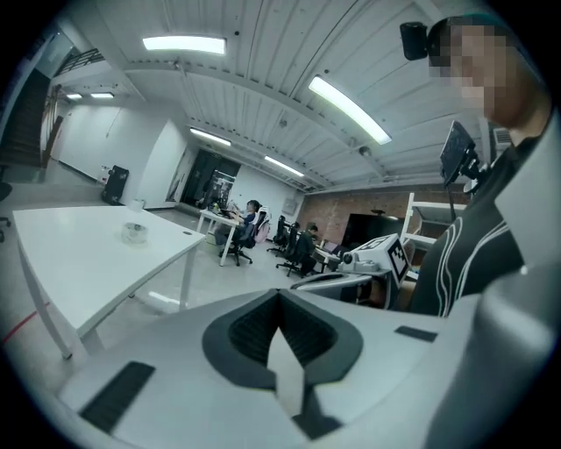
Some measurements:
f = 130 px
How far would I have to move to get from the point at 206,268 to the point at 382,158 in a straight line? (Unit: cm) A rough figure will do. 325cm
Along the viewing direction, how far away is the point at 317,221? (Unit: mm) 3707mm
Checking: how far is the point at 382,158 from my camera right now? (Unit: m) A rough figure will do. 1.80m
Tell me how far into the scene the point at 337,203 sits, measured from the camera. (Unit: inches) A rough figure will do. 127in
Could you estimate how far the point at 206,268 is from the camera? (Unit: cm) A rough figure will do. 156cm
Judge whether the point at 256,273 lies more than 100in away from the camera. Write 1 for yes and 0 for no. 0
